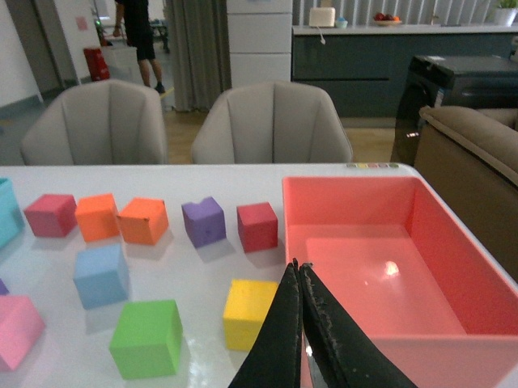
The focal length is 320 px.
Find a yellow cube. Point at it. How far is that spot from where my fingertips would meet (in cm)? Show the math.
Where the fingertips would meet: pixel (284, 270), depth: about 10.0 cm
Yellow cube: pixel (249, 310), depth: about 37.4 cm
Forward = object depth - fingertip depth = 37.4 - 10.0 = 27.4 cm
Right of the fingertips: about -1.9 cm
Down from the fingertips: about 10.9 cm
Straight-line distance = sqrt(forward^2 + right^2 + down^2) = sqrt(27.4^2 + (-1.9)^2 + 10.9^2) = 29.5 cm
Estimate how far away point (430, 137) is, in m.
1.548
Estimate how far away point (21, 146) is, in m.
1.044
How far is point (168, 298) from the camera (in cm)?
47.5
